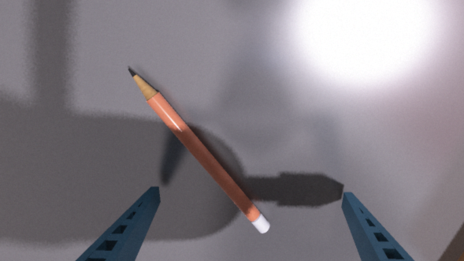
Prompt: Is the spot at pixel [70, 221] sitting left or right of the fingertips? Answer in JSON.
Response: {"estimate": "left"}

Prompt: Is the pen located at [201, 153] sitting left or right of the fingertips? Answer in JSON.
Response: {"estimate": "left"}

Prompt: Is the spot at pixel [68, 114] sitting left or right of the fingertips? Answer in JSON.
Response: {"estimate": "left"}

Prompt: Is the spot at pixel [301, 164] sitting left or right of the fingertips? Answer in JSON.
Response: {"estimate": "right"}

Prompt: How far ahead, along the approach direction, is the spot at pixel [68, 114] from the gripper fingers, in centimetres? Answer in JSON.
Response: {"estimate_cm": 0.6}

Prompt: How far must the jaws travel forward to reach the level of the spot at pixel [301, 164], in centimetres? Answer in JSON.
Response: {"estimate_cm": 0.6}

